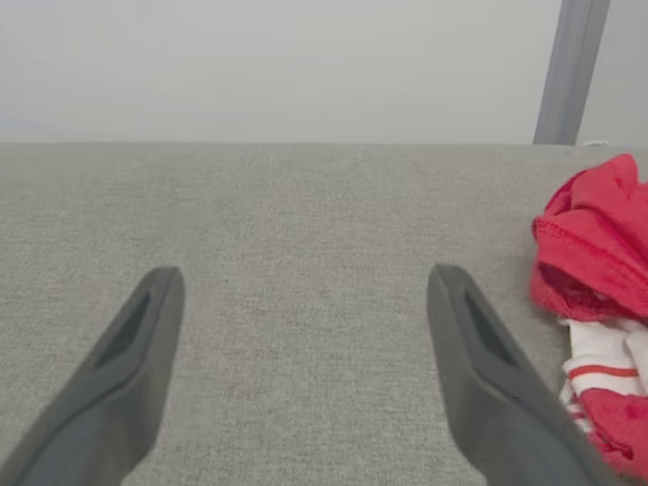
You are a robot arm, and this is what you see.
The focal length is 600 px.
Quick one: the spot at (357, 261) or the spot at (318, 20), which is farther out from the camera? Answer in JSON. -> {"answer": "spot at (318, 20)"}
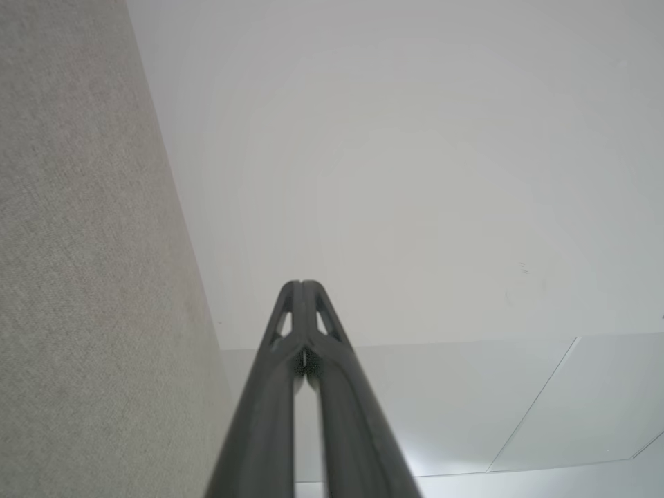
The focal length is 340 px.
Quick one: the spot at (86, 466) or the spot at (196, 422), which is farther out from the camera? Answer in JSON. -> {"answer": "spot at (196, 422)"}
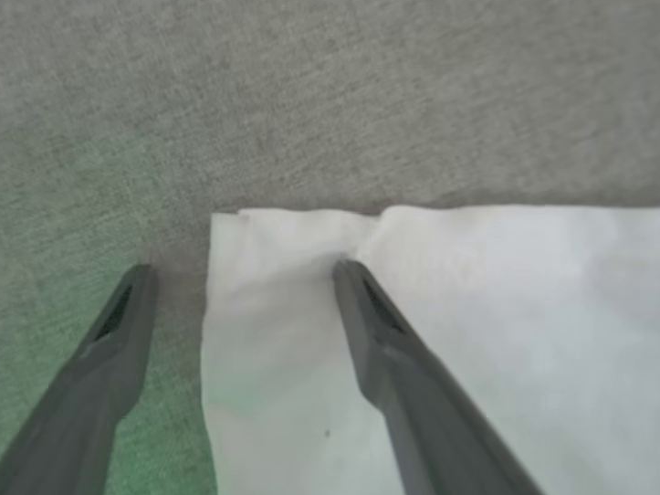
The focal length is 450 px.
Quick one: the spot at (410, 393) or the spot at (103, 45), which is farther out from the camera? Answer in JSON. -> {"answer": "spot at (103, 45)"}
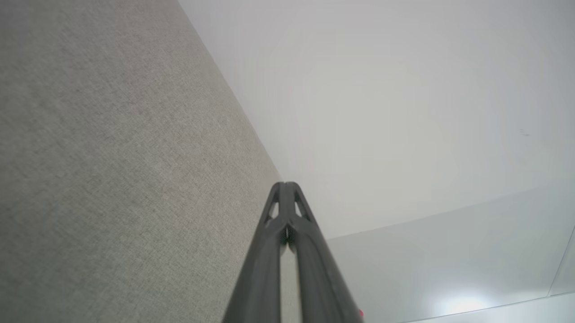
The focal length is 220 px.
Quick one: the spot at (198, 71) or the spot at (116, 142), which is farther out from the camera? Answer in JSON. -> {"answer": "spot at (198, 71)"}
